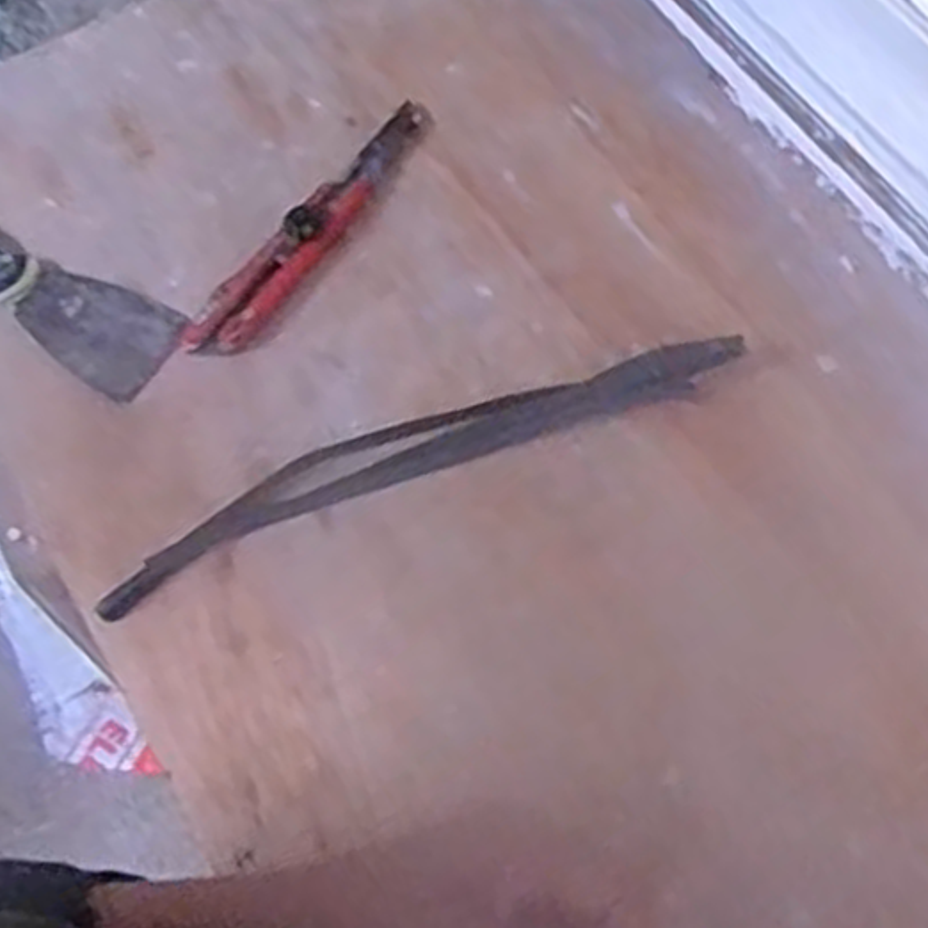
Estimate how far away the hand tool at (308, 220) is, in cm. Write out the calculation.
Edges: (423, 105), (201, 354)
True size parallel to the image plane ≈ 18.1 cm
Size in the image = √((423 - 201)² + (354 - 105)²) = 334 px
Focal length ≈ 1290 px
Distance = focal length × true size / size in the image = 1290 × 18.1 / 334 = 69.9 cm
